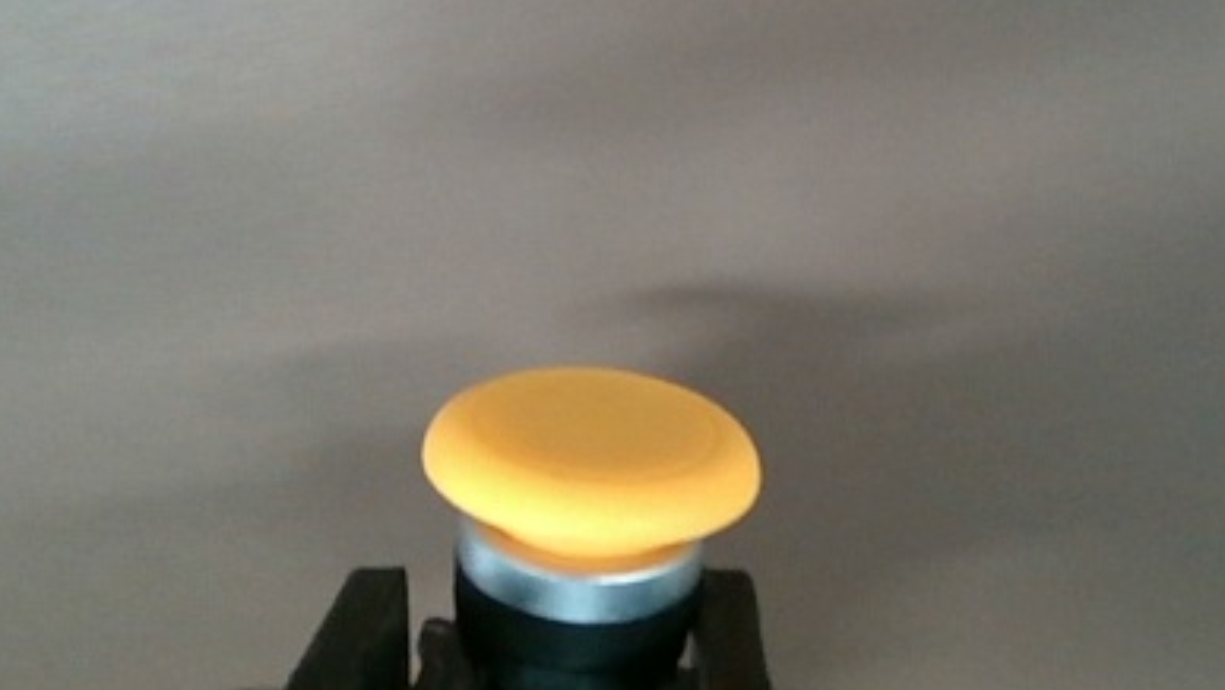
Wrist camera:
> Please check if the yellow button's width goes beyond 6 cm. Reply YES or NO.
NO
> Depth reading at the yellow button (centimeters)? Tell me briefly.
The camera sees the yellow button at a depth of 14.0 cm.
